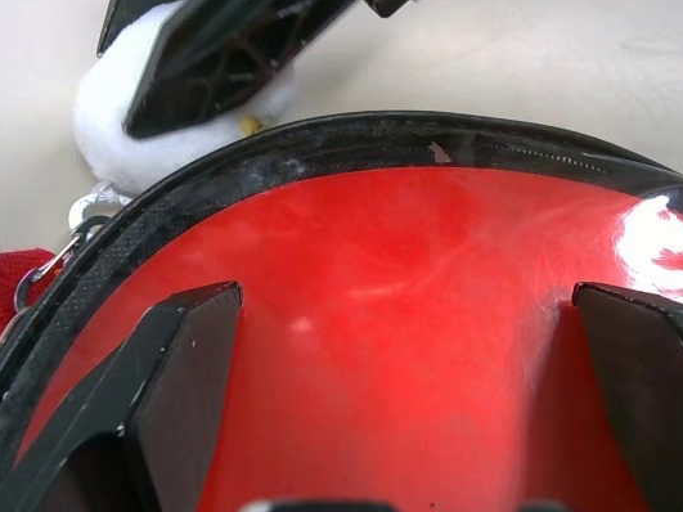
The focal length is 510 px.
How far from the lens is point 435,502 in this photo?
0.09 m

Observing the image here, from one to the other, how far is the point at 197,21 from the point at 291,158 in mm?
40

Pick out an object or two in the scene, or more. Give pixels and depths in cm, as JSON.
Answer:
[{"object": "table tennis paddle", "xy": [407, 331], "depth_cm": 10.5}]

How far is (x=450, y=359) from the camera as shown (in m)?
0.10

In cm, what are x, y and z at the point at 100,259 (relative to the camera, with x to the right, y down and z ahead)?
(-5.5, 0.1, 11.9)

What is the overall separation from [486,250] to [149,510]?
8.4 centimetres

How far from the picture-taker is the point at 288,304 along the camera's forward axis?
0.11 metres

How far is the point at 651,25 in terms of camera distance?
0.21 m

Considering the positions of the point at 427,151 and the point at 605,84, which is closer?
the point at 427,151

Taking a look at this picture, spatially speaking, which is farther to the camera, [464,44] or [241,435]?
[464,44]

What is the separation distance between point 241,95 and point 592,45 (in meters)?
0.15

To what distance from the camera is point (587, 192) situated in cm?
12.1

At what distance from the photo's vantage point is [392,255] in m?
0.12

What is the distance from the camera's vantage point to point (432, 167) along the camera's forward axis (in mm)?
130

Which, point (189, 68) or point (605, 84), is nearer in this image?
point (189, 68)

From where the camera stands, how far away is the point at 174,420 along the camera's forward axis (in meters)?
0.07

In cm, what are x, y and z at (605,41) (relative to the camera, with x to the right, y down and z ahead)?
(11.1, -9.1, 20.6)

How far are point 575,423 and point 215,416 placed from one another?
0.07 meters
